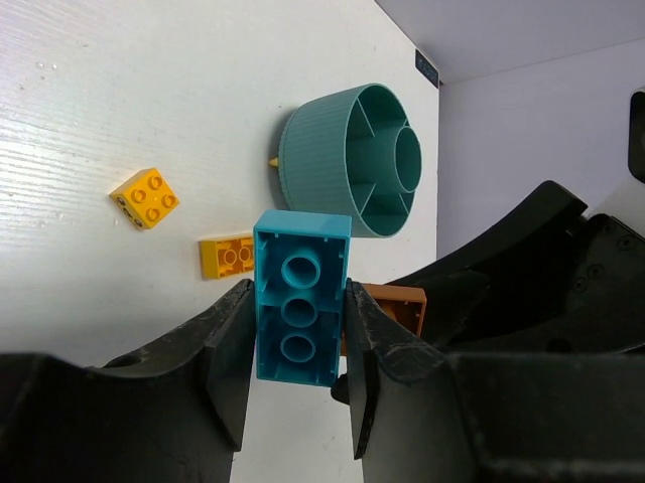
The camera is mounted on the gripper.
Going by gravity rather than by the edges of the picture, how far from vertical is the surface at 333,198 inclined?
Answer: 1°
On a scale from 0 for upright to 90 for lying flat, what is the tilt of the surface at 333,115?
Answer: 1°
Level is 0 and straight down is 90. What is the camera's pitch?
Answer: 37°
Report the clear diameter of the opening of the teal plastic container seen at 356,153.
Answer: 0.059 meters
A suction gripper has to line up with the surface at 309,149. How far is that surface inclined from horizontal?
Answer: 87°
